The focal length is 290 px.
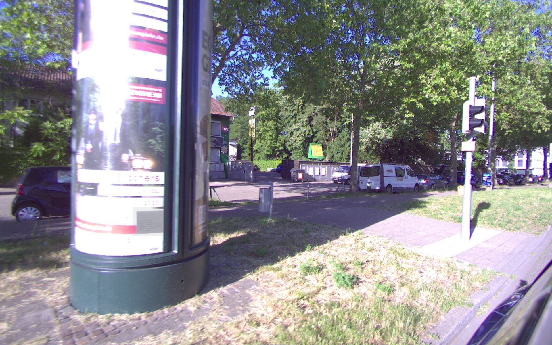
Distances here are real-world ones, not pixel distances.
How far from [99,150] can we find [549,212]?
516 inches

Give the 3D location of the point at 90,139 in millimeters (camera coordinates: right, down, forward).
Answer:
(-1800, -281, 2826)

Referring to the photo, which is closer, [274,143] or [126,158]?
[126,158]

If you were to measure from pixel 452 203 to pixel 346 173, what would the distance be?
18461 mm

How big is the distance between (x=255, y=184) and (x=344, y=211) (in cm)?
1633

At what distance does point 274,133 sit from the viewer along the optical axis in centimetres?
5078

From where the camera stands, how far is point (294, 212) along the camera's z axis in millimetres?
8908

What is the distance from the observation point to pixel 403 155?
4785 cm

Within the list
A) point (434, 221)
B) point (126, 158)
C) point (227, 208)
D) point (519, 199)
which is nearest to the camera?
point (126, 158)

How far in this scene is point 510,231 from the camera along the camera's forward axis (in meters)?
7.24

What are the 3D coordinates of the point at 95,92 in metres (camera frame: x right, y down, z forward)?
(-1.73, -0.73, 2.80)

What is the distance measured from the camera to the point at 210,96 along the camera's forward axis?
375 cm

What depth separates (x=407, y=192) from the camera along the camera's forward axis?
1753cm

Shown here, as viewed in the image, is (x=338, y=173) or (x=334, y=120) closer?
(x=338, y=173)

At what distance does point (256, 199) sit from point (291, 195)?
3024 millimetres

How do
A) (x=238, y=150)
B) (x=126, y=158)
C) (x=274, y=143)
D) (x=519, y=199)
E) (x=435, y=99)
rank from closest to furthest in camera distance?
1. (x=126, y=158)
2. (x=435, y=99)
3. (x=519, y=199)
4. (x=274, y=143)
5. (x=238, y=150)

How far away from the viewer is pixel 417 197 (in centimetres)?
1419

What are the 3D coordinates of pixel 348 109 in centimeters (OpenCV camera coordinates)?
(409, -310, 1544)

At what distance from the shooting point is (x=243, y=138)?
66995 millimetres

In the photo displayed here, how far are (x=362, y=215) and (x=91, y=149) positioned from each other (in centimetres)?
751

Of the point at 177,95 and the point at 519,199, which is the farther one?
the point at 519,199

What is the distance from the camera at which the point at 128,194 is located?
9.22 ft

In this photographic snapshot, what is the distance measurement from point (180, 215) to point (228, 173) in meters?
23.5
